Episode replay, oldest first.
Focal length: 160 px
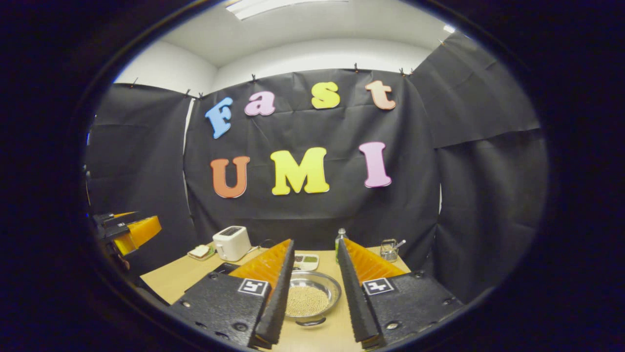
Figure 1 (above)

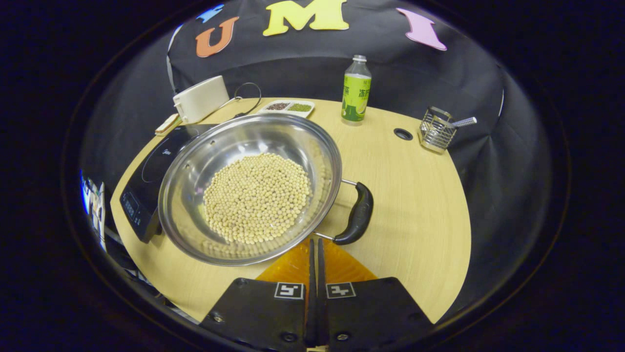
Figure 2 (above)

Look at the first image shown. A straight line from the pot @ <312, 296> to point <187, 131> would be 144 cm long.
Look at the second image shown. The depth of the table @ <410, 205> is 22 cm.
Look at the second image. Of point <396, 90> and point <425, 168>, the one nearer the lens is point <425, 168>.
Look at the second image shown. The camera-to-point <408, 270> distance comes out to 15 cm.
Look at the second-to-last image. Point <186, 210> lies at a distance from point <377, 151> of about 140 cm.
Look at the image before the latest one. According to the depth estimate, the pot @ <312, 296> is 42 cm from the camera.
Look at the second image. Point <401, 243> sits 18 cm from the camera.
